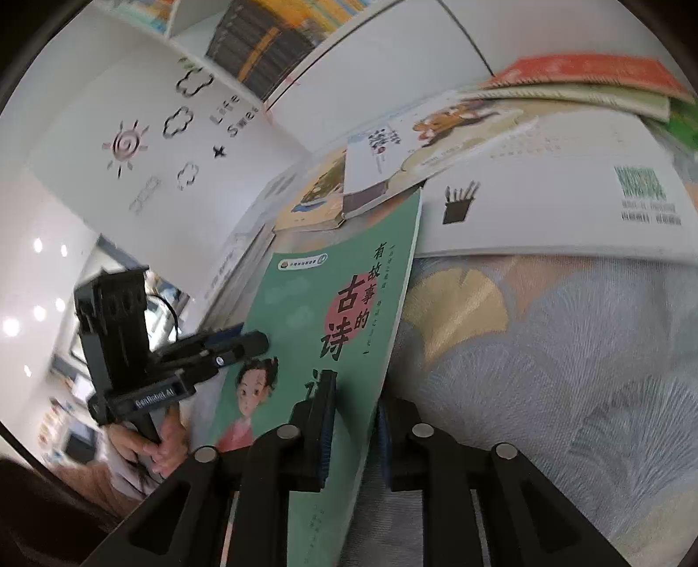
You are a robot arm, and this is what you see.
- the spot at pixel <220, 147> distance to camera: 1481 millimeters.
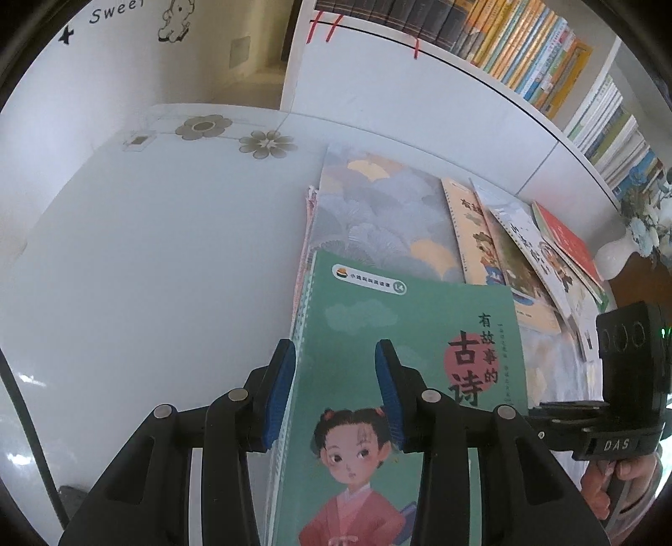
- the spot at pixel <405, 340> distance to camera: 161 millimeters.
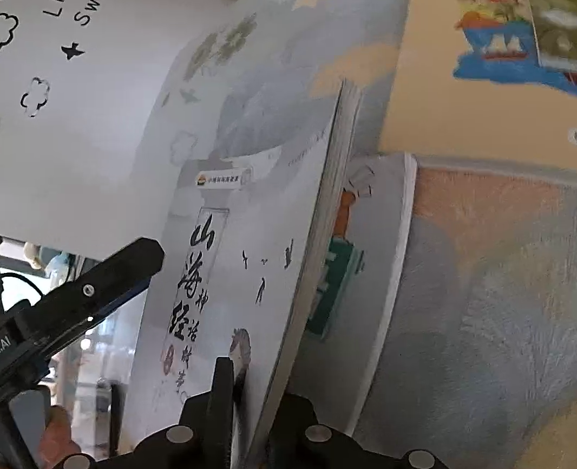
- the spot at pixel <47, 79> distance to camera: 1024 millimeters.
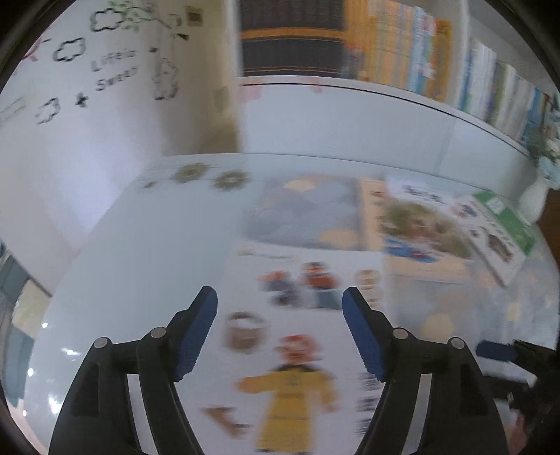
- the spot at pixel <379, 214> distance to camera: 311 millimeters.
